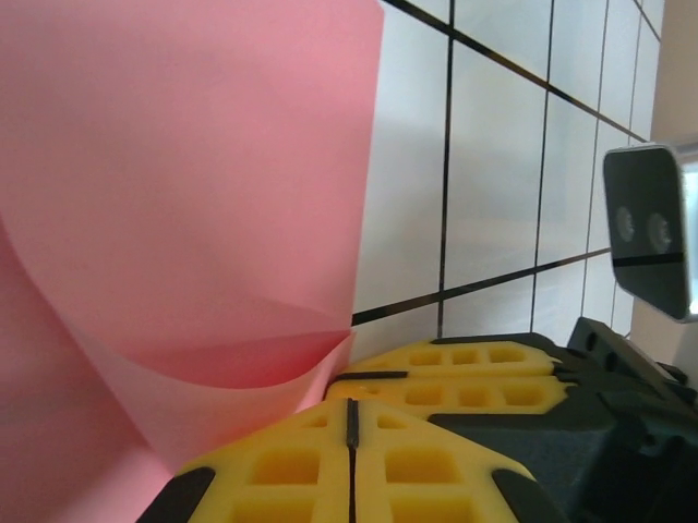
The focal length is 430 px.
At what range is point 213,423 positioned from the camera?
10.3 cm

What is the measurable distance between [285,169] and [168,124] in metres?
0.031

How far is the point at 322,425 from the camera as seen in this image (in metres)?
0.081

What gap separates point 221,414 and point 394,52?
119mm

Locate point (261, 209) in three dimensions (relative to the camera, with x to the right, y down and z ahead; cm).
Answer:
(-2.1, -1.4, 10.7)

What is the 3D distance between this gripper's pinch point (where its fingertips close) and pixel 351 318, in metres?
0.045

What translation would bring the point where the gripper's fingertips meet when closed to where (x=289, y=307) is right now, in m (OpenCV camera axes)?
(-0.017, -0.022, 0.023)

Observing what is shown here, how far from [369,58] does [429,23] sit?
37mm

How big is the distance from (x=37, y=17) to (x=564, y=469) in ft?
0.433

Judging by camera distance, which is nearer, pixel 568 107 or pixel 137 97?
pixel 137 97

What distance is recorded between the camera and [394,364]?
0.434 ft

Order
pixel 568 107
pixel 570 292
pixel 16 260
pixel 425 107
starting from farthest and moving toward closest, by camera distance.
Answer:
pixel 570 292 → pixel 568 107 → pixel 425 107 → pixel 16 260

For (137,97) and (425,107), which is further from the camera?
(425,107)

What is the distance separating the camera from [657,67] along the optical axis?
1.407 feet

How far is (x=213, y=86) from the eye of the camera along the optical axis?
9.5 cm

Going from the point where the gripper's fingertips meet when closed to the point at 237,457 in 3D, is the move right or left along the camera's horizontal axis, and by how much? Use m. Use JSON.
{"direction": "left", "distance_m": 0.019}

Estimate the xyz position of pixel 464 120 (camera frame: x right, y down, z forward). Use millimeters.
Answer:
(47, -58, 172)

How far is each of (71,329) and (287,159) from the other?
6.2 cm

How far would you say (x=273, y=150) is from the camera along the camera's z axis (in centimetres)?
10.8

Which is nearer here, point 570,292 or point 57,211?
point 57,211

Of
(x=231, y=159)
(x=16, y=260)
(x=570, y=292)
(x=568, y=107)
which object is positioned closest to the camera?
(x=16, y=260)

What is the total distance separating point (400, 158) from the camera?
14.5 cm

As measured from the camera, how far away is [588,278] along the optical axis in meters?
0.328

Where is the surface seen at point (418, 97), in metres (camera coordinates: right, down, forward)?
(0.025, -0.058, 0.149)

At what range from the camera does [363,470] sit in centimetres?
6.4

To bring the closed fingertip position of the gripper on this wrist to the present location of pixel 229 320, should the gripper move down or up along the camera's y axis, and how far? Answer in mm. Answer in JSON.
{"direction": "up", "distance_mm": 20}

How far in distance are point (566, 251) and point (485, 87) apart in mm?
147
